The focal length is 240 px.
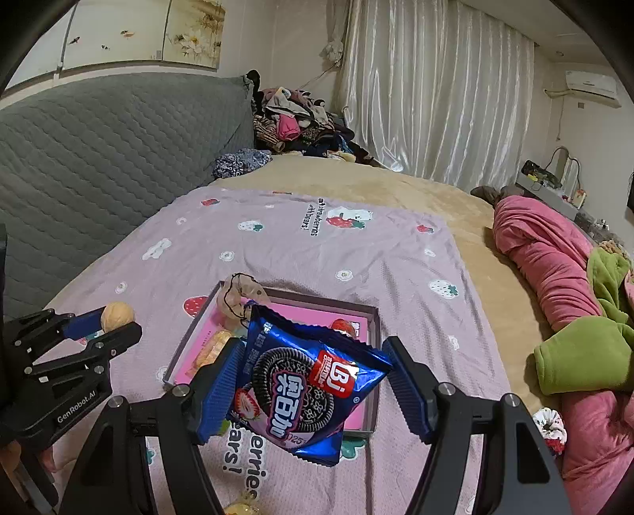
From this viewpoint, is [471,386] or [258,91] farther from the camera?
[258,91]

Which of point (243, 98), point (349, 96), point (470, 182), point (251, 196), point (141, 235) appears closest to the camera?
point (141, 235)

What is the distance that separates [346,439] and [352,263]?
0.376 meters

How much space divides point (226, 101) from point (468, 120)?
2.284 metres

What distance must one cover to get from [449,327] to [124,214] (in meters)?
0.975

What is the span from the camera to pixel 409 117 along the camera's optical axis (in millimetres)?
1847

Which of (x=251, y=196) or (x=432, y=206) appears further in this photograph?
(x=432, y=206)

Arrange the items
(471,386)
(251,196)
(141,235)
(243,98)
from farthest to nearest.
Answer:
(243,98) > (251,196) > (141,235) > (471,386)

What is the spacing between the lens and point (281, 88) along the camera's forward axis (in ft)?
4.926

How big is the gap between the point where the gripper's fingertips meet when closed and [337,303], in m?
0.307

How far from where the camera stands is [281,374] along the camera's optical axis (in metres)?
0.095

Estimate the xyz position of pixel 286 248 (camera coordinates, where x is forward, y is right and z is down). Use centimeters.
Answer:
(57.7, -6.8, -6.7)

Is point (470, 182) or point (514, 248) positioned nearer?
point (514, 248)

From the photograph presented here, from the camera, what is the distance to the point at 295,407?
92 millimetres

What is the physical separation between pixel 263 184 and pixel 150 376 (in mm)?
878

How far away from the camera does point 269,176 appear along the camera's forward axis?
107.9cm

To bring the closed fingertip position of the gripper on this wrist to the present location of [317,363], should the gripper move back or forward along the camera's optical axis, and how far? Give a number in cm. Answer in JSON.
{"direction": "back", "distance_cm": 3.4}

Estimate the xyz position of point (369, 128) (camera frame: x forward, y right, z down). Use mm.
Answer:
(1971, 525, -1420)

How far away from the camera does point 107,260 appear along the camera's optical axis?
18.89 inches

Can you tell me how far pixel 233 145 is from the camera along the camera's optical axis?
1222 mm

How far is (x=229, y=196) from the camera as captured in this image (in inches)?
31.80

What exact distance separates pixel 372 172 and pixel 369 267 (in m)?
0.950

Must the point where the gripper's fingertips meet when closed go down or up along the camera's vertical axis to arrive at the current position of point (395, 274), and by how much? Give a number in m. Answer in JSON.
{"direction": "up", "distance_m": 0.041}

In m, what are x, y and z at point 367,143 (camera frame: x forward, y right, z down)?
(2.064, 0.513, -1.294)

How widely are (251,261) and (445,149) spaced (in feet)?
8.041

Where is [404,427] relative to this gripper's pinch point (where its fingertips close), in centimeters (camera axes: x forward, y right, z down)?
(14.7, 12.4, 17.4)

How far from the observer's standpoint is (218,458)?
228 mm
